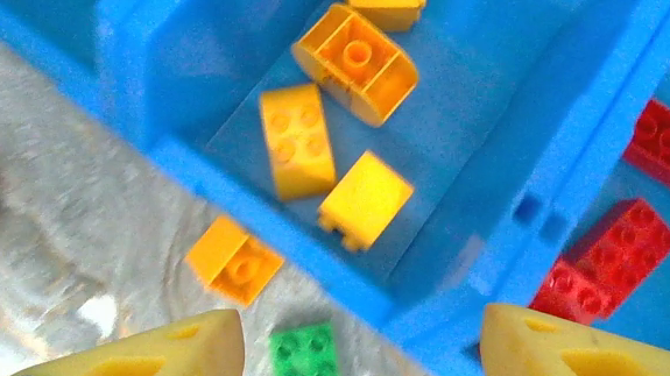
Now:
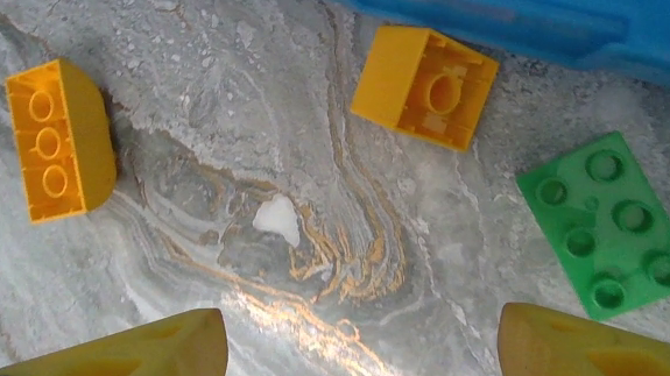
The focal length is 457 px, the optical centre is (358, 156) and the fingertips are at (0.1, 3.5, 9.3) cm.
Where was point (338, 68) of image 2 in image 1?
[188, 222]
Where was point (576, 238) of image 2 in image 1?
out of view
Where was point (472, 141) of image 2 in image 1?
[254, 302]
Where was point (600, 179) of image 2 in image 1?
[312, 349]
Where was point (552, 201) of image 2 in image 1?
[284, 355]
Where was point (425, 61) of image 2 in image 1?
[240, 251]
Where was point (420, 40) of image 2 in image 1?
[241, 238]
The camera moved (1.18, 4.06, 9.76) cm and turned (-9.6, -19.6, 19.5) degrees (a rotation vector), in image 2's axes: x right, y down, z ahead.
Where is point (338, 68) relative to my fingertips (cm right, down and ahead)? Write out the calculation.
Same point in image 1: (188, 222)
Lens distortion: small
With the camera's turn undone = (188, 222) rotated by (9.6, 19.6, -19.5) degrees = (367, 168)
Shift in y = 168 - 68 = 100 px
Pixels from centre = 168 - 156 = 12 px
Depth = (focal length × move down - pixels from centre × move ahead) / shift = (457 × 4.06 - 12 × 9.76) / 100 = (1855.42 - 117.12) / 100 = 1738.3 / 100 = 17.4 cm
Right of the camera = (x - centre x) × depth / focal length = (338 - 358) × 17.4 / 457 = -0.8 cm
Down from the camera = (y - centre y) × depth / focal length = (68 - 156) × 17.4 / 457 = -3.4 cm
Offset = (right, down, depth) - fingertips = (-0.8, -3.4, 17.4) - (0.1, 3.5, 9.3) = (-0.9, -6.9, 8.1) cm
Is that point where the fingertips would close? no
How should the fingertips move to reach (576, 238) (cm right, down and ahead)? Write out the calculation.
Same point in image 1: out of view, so can't triangulate
Depth ≈ 13.2 cm
Right of the camera = (x - centre x) × depth / focal length = (576 - 358) × 13.2 / 457 = 6.3 cm
Down from the camera = (y - centre y) × depth / focal length = (238 - 156) × 13.2 / 457 = 2.4 cm
Offset = (right, down, depth) - fingertips = (6.3, 2.4, 13.2) - (0.1, 3.5, 9.3) = (6.2, -1.1, 3.9) cm
Is that point where the fingertips would close? no
